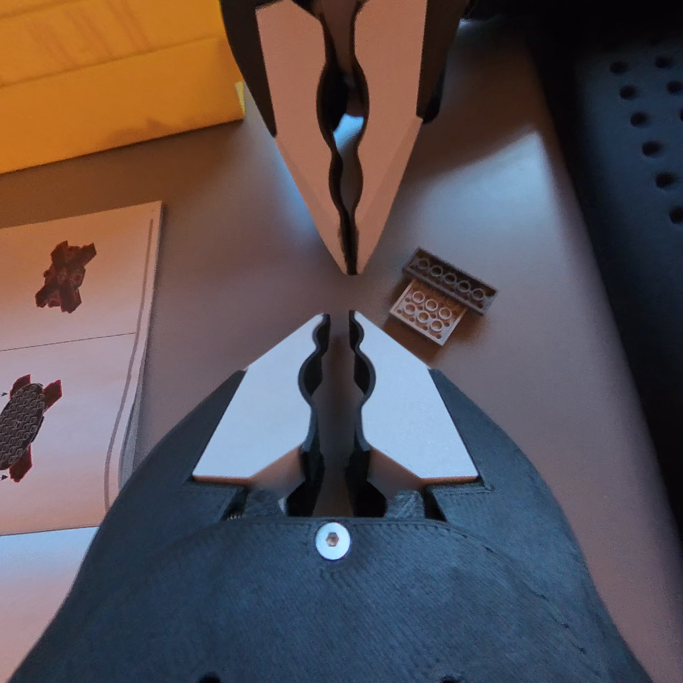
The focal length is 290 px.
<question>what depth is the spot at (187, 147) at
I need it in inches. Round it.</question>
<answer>9 in</answer>
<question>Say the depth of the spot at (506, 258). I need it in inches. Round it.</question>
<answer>6 in</answer>
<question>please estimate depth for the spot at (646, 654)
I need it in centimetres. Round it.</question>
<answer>11 cm</answer>
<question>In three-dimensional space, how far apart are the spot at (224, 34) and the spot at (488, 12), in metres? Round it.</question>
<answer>0.19 m</answer>
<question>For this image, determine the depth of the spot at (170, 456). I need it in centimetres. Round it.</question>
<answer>7 cm</answer>
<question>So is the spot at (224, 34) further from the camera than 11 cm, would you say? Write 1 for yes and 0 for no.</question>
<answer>1</answer>
